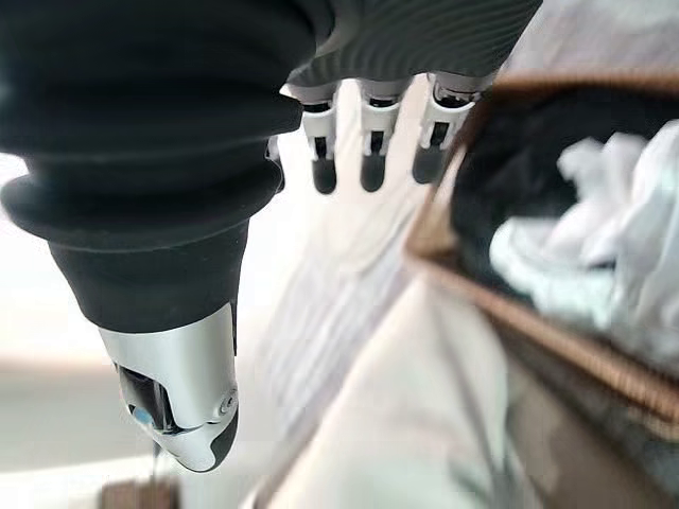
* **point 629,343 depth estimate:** 33 centimeters.
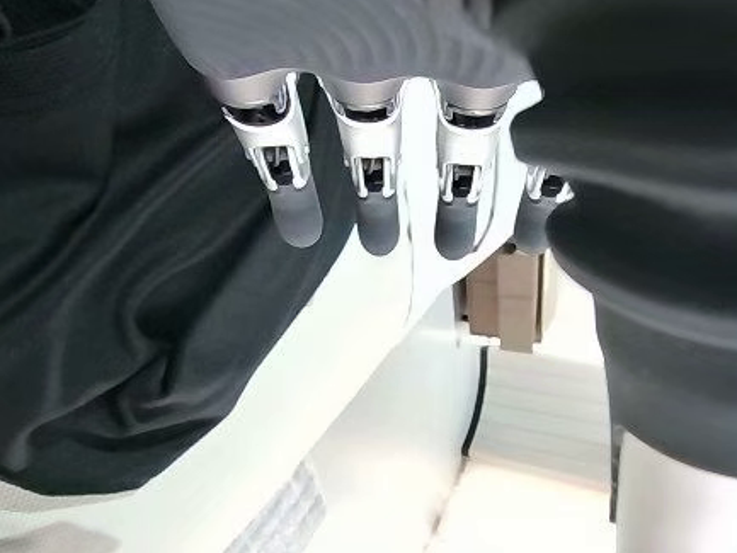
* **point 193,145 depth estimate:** 23 centimeters.
